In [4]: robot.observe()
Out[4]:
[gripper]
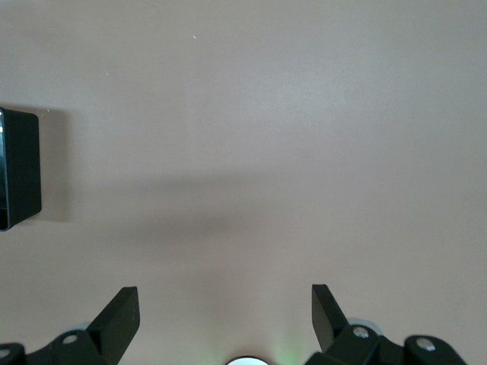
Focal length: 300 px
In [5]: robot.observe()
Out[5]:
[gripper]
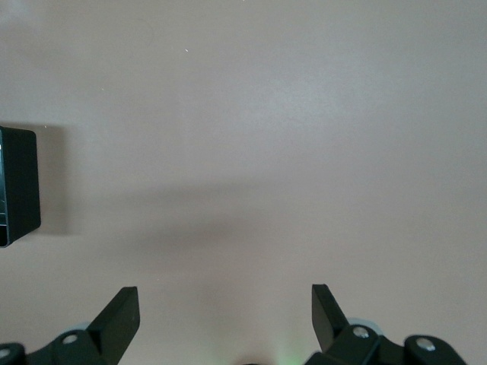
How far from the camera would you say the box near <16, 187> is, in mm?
581 millimeters
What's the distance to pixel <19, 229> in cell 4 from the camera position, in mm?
684 millimeters
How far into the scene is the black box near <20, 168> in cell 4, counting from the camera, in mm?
579 millimeters
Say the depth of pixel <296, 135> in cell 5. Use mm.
623 millimeters
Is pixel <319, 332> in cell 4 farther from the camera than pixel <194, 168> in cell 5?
no
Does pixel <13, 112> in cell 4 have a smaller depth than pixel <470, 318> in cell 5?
yes
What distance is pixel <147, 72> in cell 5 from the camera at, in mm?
615 millimeters
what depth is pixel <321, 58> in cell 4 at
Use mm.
584 millimeters
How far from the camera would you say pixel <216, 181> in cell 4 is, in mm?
641 millimeters
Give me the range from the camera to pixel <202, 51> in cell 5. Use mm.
604 millimeters
